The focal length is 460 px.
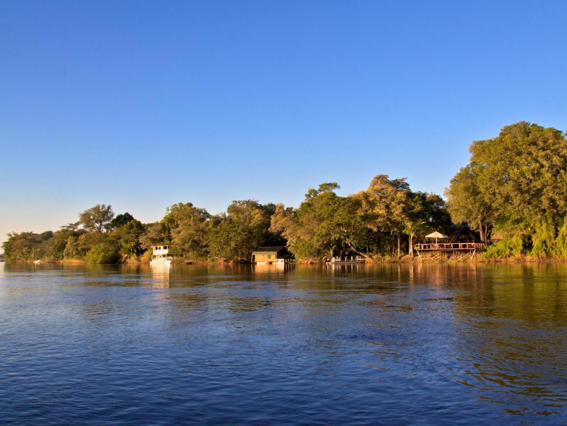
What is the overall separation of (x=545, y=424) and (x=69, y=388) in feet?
33.8

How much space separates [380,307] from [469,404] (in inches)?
531

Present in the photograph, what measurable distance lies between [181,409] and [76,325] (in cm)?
1229

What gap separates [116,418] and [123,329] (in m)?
10.1

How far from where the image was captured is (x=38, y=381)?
11.8m

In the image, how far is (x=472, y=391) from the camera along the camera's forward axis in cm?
1037

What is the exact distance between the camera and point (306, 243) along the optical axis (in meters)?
76.4

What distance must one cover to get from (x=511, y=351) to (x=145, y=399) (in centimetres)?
1010

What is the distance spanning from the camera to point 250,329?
18047mm

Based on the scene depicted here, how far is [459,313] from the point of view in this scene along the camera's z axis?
20.2m

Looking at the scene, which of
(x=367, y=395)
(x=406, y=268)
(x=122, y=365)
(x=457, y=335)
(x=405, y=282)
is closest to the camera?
(x=367, y=395)

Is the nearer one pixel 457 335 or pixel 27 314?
pixel 457 335

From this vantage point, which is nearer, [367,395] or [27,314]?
[367,395]

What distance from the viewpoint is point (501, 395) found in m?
10.0

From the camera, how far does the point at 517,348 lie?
44.9 feet

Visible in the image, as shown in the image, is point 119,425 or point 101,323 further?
point 101,323

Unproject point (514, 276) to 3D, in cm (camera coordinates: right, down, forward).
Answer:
(1870, 512, 3766)

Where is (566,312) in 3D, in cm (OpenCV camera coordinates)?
(1159, 409, 1905)

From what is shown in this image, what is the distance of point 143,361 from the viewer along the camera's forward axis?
1353 centimetres

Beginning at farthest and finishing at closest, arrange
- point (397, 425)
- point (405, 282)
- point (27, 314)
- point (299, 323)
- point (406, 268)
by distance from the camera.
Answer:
point (406, 268)
point (405, 282)
point (27, 314)
point (299, 323)
point (397, 425)

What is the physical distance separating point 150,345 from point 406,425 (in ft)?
32.0

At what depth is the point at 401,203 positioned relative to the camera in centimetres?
6831

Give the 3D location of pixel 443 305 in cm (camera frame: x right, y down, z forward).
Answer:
(787, 456, 2288)
